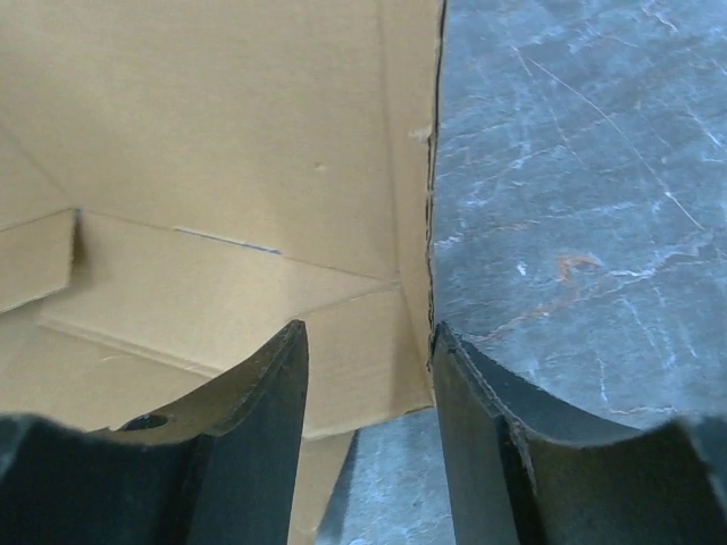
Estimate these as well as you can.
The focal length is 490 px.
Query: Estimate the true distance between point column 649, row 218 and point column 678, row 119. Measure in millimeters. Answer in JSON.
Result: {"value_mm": 53}
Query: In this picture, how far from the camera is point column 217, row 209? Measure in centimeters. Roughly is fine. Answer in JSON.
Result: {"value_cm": 22}
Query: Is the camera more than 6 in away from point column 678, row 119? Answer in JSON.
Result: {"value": true}
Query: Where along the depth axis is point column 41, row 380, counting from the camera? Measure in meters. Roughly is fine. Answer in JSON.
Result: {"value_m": 0.23}
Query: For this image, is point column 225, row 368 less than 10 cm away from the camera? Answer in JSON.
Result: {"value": false}
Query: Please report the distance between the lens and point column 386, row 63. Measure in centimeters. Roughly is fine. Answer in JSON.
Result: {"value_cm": 12}
